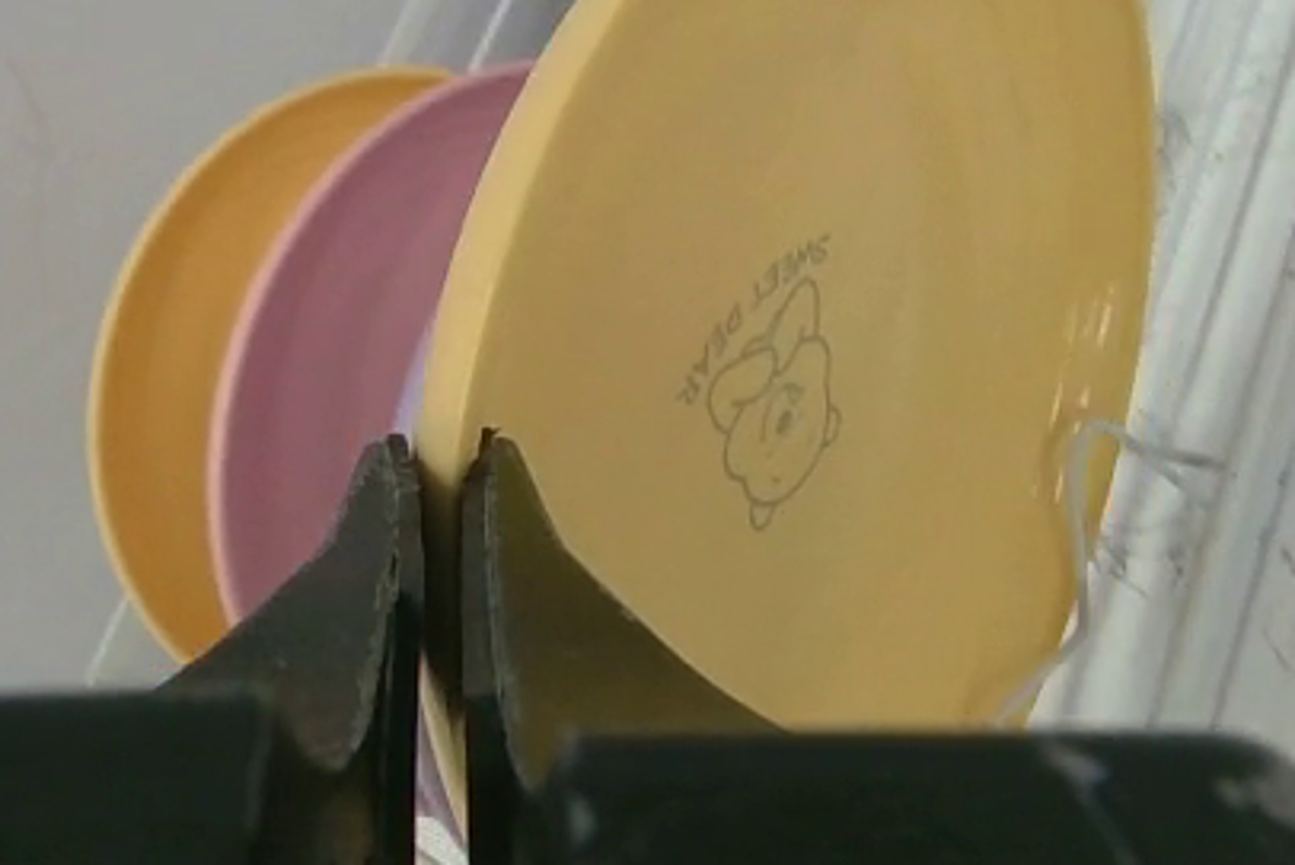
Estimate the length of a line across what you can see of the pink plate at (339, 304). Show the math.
True span ~ 12.4 cm
Opposite edges: (225, 607), (419, 100)
Apparent span = sqrt((419 - 225)**2 + (607 - 100)**2) = 543 px
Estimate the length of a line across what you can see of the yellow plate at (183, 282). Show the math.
True span ~ 14.6 cm
Opposite edges: (121, 579), (319, 84)
Apparent span = sqrt((319 - 121)**2 + (579 - 84)**2) = 533 px
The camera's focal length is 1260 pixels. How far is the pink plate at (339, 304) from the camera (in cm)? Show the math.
Distance = focal length * true span / apparent span = 1260 * 12.4 / 543 = 28.8 cm
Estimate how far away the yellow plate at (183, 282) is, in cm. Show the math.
Distance = focal length * true span / apparent span = 1260 * 14.6 / 533 = 34.5 cm
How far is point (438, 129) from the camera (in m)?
0.31
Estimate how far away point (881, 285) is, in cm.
19.5
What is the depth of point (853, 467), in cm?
19.9
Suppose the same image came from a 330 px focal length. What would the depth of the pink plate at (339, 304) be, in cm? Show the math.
Distance = focal length * true span / apparent span = 330 * 12.4 / 543 = 7.5 cm
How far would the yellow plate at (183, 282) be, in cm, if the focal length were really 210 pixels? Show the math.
Distance = focal length * true span / apparent span = 210 * 14.6 / 533 = 5.8 cm
